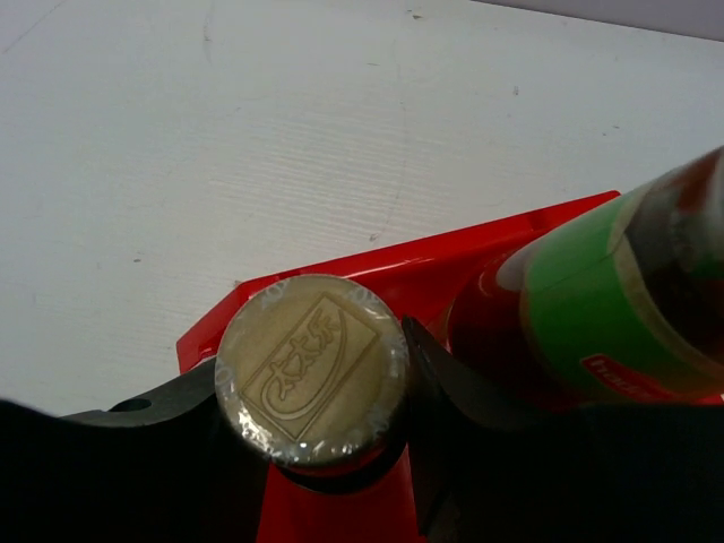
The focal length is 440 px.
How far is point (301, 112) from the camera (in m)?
0.259
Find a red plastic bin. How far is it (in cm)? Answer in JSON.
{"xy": [373, 272], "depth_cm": 15.1}
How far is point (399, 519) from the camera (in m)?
0.189
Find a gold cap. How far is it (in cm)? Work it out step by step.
Position in the image: (303, 379)
Endpoints: (215, 371), (406, 371)
Size in pixels = 406 - 215 = 191 px
Actual size ≈ 3.6 cm
Depth = focal length * actual size / size in pixels = 440 * 3.6 / 191 = 8.3 cm
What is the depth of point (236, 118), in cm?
25.6
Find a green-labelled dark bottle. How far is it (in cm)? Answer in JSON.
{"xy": [611, 306], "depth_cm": 8.0}
